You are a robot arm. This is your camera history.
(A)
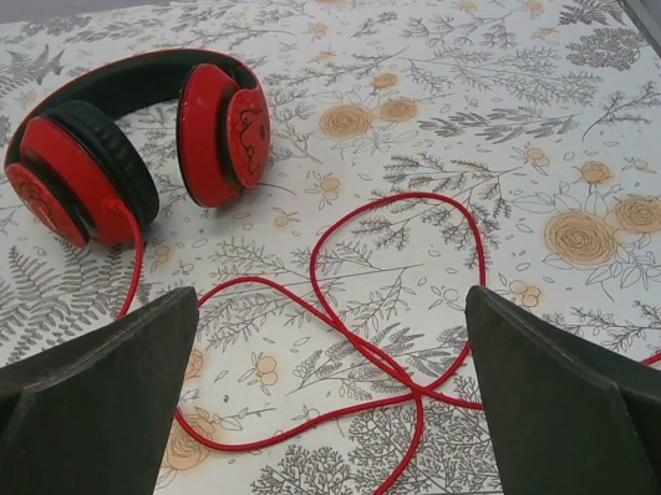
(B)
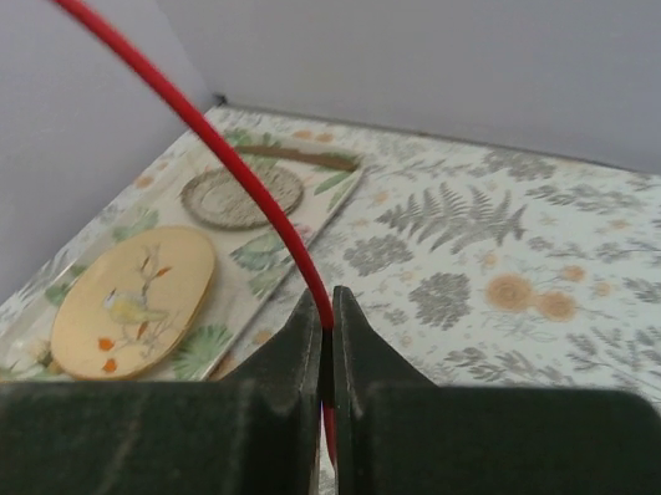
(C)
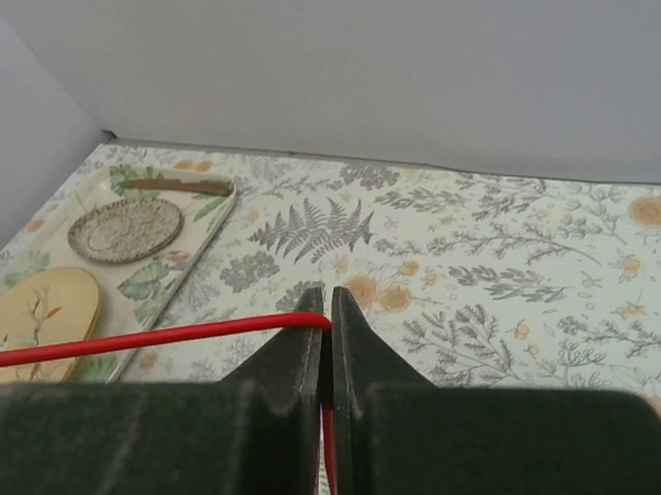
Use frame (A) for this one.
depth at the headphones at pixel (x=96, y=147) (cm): 26.2
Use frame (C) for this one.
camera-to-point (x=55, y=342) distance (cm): 58.5
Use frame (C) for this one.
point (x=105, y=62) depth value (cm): 73.8
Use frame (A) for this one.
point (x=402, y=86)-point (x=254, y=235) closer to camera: point (x=254, y=235)
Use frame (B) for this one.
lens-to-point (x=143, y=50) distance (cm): 77.3
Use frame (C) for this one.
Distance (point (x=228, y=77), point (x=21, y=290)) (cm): 38.5
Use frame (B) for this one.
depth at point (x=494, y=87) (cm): 53.2
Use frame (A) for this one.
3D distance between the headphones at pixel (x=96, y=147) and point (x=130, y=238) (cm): 5.8
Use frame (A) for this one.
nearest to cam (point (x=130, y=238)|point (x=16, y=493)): point (x=16, y=493)
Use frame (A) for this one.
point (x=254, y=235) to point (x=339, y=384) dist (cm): 11.3
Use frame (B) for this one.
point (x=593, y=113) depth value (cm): 48.7
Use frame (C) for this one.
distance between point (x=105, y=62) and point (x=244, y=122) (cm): 24.5
